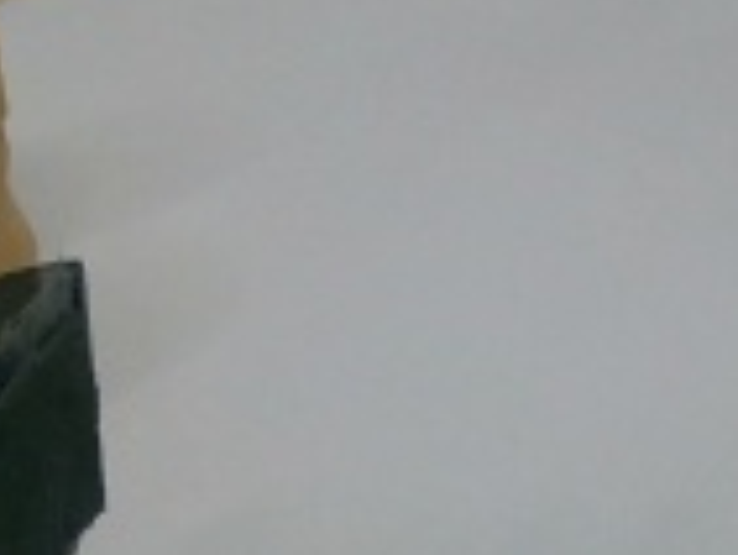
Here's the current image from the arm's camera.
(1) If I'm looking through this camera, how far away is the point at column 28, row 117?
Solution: 14.3 inches
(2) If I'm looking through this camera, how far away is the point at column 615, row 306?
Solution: 12.0 inches
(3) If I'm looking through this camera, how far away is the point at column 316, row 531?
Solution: 9.5 inches
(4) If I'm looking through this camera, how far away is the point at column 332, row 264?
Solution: 12.4 inches
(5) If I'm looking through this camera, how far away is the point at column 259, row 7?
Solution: 17.2 inches
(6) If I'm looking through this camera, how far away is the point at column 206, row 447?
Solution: 10.2 inches
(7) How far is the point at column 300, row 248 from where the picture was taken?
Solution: 12.6 inches
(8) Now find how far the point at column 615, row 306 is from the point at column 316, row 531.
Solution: 4.3 inches
